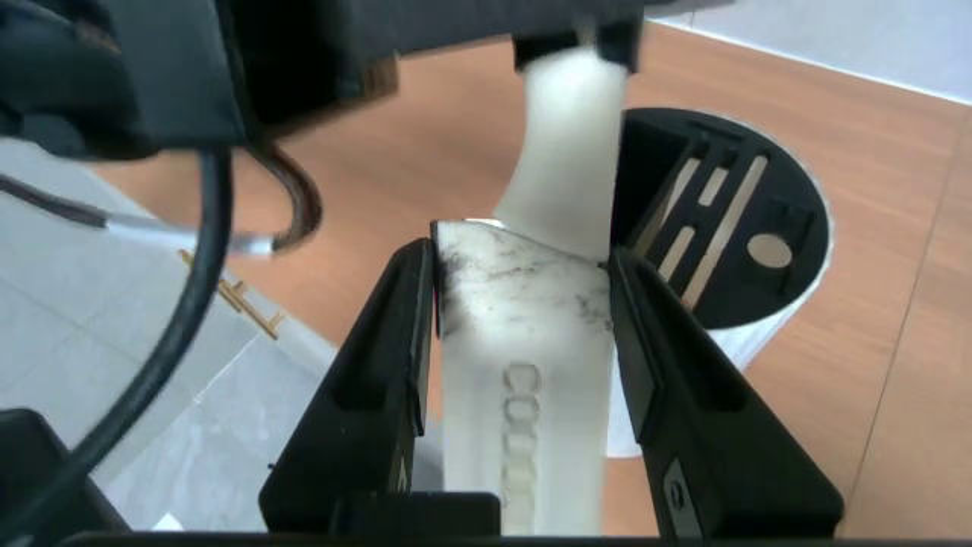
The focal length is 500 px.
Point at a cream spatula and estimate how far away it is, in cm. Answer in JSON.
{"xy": [524, 304], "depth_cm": 11.9}
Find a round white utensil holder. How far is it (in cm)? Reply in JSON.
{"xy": [744, 227], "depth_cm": 22.7}
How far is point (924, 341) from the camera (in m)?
0.400
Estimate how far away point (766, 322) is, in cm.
20.8
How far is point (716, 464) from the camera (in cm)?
6.9
